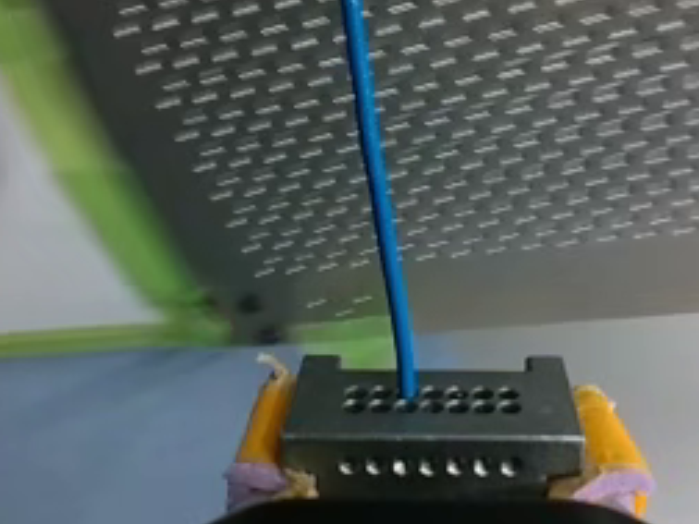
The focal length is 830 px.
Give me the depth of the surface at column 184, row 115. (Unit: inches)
Around 16.9 in.
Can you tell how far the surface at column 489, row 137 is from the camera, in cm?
Around 40.8 cm.
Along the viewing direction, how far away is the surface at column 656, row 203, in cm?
Around 41.9 cm.
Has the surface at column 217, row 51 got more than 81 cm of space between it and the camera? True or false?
False.
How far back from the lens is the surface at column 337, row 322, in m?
Around 0.526 m.
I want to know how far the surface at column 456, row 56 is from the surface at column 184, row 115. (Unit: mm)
Around 141 mm.
